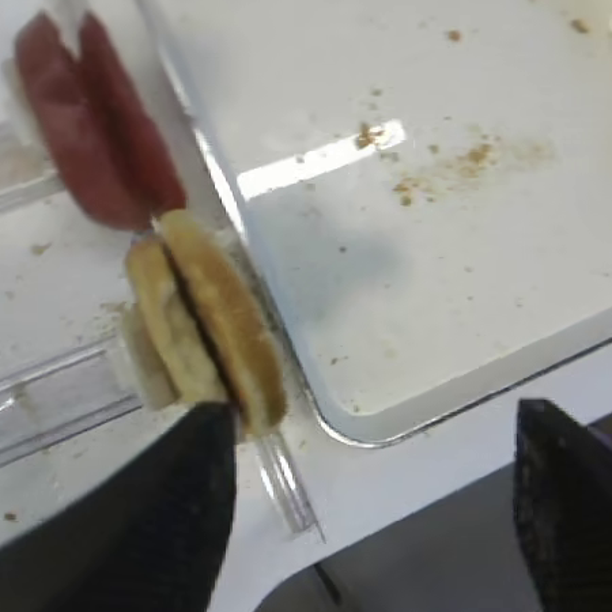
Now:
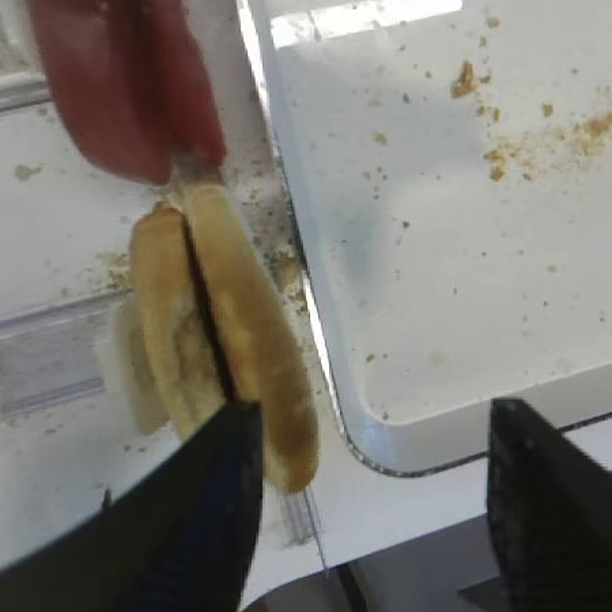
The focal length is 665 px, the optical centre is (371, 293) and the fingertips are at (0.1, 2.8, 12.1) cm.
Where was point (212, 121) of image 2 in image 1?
[171, 170]
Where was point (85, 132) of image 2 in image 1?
[81, 192]
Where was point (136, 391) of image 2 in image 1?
[144, 375]
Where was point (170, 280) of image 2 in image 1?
[156, 272]
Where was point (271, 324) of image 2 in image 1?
[231, 279]
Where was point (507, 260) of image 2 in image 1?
[430, 266]
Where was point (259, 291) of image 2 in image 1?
[221, 259]
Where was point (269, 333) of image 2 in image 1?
[233, 284]
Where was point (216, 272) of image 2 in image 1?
[185, 251]
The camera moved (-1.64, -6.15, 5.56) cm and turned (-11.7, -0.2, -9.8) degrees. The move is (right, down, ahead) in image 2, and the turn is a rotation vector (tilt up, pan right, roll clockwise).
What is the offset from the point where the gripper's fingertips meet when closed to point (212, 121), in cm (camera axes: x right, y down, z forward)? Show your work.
In image 1: (171, 170)
Lens distortion: small
Corrected for the turn = (171, 170) rotated by (11.7, 0.2, 9.8) degrees = (198, -13)
Parallax in y = -13 - 121 = -134 px
Pixels from centre = -13 - 293 = -306 px
Depth = (focal length · move down - pixels from centre · move ahead) / parallax = (665 · (-6.15) - (-306) · 5.56) / (-134) = (-4089.75 - (-1701.36)) / (-134) = -2388.39 / (-134) = 17.8 cm
Right of the camera = (x - centre x) · depth / focal length = (212 - 371) · 17.8 / 665 = -4.3 cm
Down from the camera = (y - centre y) · depth / focal length = (121 - 293) · 17.8 / 665 = -4.6 cm
Offset = (right, down, depth) - fingertips = (-4.3, -4.6, 17.8) - (0.1, 2.8, 12.1) = (-4.4, -7.4, 5.7) cm
Would the fingertips close on that exact spot? no
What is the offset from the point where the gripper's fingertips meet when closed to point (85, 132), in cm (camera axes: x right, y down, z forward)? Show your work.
In image 1: (81, 192)
Lens distortion: small
Corrected for the turn = (81, 192) rotated by (11.7, 0.2, 9.8) degrees = (101, -5)
Parallax in y = -5 - 132 = -137 px
Pixels from centre = -5 - 293 = -298 px
Depth = (focal length · move down - pixels from centre · move ahead) / parallax = (665 · (-6.15) - (-298) · 5.56) / (-137) = (-4089.75 - (-1656.88)) / (-137) = -2432.87 / (-137) = 17.8 cm
Right of the camera = (x - centre x) · depth / focal length = (85 - 371) · 17.8 / 665 = -7.7 cm
Down from the camera = (y - centre y) · depth / focal length = (132 - 293) · 17.8 / 665 = -4.3 cm
Offset = (right, down, depth) - fingertips = (-7.7, -4.3, 17.8) - (0.1, 2.8, 12.1) = (-7.8, -7.1, 5.7) cm
Would the fingertips close on that exact spot? no
